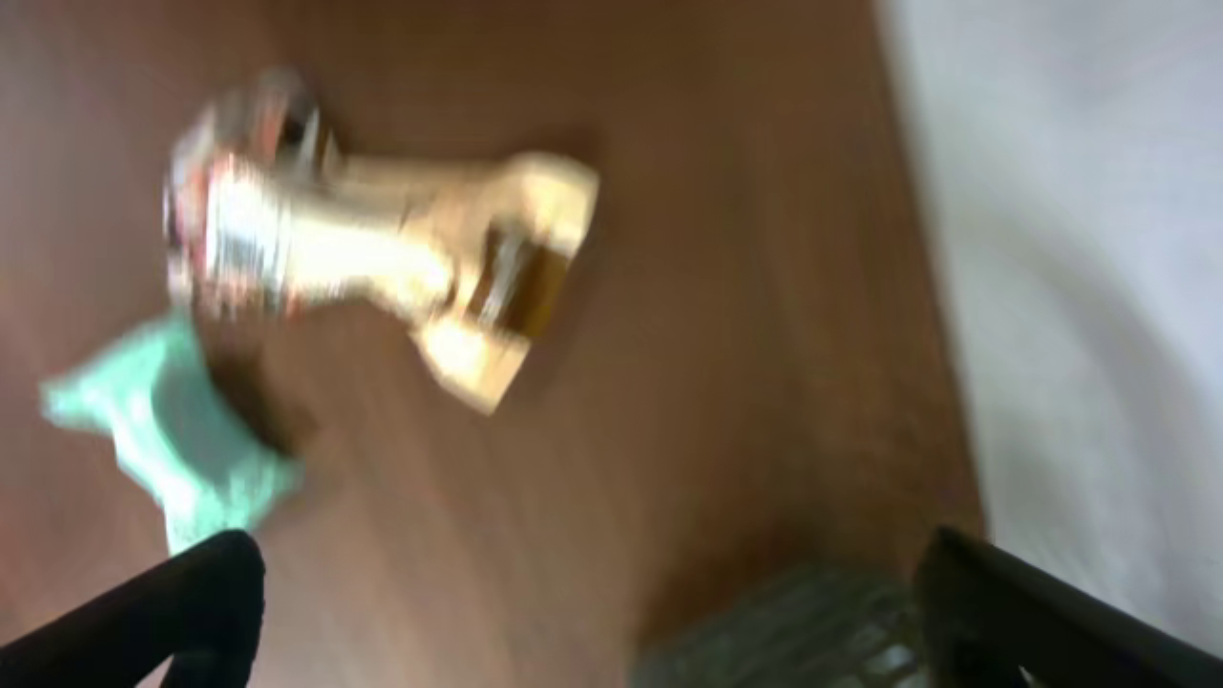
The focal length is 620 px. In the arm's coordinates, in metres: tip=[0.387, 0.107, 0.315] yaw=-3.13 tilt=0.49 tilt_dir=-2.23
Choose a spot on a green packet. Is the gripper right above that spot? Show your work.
Green packet: pixel (138, 394)
Spot straight below the gripper: (455, 363)
Gap right in the image ≈ -0.156 m
Gap up in the image ≈ -0.010 m
Image right, in the arm's axes = (cos(yaw), sin(yaw)) = (cos(-3.13), sin(-3.13)) = (-1.000, -0.012)
Image up, in the arm's axes = (-sin(yaw), cos(yaw)) = (0.012, -1.000)
Move = gap right × image right + gap up × image up = -0.156 × (-1.000, -0.012) + (-0.010) × (0.012, -1.000) = (0.156, 0.012) m
New position = tip + move = (0.387, 0.107) + (0.156, 0.012) = (0.543, 0.119) m
Length of the move = √(0.156² + 0.012²) = 0.156 m
Lined up (within 0.02 m)? 0.156 ≥ 0.02, so no
